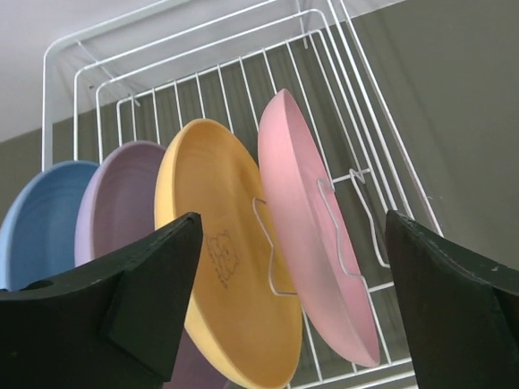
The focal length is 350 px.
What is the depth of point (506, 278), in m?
0.078
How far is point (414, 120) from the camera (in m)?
0.379
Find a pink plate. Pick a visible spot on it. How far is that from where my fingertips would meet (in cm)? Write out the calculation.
Where the fingertips would meet: at (292, 220), depth ≈ 14.9 cm
Pink plate: at (334, 297), depth ≈ 17.4 cm
Forward = object depth − fingertip depth = 17.4 − 14.9 = 2.5 cm
Right of the fingertips ≈ 2.1 cm
Down from the fingertips ≈ 4.2 cm
Distance = √(forward² + right² + down²) = √(2.5² + 2.1² + 4.2²) = 5.3 cm
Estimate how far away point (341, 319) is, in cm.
17.7
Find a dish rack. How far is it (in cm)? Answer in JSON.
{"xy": [210, 51], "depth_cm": 43.0}
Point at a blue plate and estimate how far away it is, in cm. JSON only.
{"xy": [38, 228], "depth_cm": 24.2}
